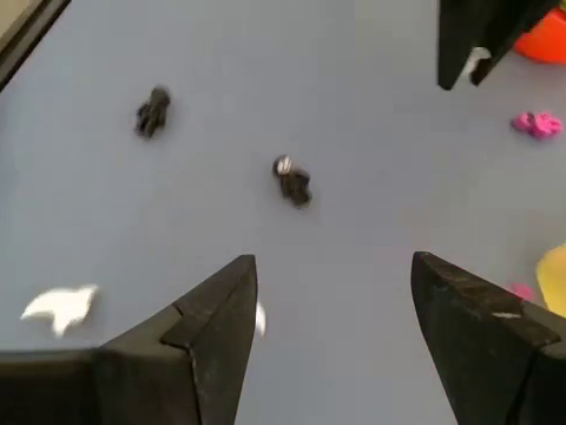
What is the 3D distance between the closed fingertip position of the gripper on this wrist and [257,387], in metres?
0.14

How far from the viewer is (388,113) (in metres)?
0.28

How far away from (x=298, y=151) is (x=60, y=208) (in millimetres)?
154

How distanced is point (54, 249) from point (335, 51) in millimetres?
237

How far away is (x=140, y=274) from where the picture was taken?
232mm

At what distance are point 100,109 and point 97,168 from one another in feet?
0.14

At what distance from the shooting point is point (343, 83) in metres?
0.29

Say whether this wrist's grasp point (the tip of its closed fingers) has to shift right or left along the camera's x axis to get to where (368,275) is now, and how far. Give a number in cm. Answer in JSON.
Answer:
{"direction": "right", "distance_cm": 4.0}

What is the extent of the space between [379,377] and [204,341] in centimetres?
18.9

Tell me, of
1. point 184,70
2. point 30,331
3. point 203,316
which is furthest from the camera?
point 184,70

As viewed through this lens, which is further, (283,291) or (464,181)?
(464,181)

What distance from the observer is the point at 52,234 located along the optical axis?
0.770 ft

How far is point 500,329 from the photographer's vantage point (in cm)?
6.6

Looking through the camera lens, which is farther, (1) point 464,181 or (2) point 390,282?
(1) point 464,181

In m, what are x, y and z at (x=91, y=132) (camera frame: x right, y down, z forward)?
(-0.126, -0.052, 0.257)

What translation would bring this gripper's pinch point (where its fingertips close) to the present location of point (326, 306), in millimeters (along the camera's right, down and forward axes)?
(12, 39, 126)

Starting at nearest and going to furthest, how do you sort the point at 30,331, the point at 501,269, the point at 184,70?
the point at 30,331 → the point at 501,269 → the point at 184,70

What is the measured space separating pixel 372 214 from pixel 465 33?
0.12 meters

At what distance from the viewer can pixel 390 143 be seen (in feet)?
0.90

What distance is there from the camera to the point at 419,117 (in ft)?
0.93

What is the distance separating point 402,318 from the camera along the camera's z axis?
23.6cm

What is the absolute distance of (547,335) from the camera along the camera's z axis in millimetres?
61

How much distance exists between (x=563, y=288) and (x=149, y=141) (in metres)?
0.28

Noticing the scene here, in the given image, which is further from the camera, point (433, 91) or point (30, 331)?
point (433, 91)

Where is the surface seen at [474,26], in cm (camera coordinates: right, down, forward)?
(9.3, -9.0, 18.2)

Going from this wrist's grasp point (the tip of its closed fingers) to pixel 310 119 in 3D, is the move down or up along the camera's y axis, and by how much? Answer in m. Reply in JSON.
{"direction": "up", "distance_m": 0.084}

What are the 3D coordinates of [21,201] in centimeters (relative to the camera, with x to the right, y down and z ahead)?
(-15.9, -0.7, 23.9)
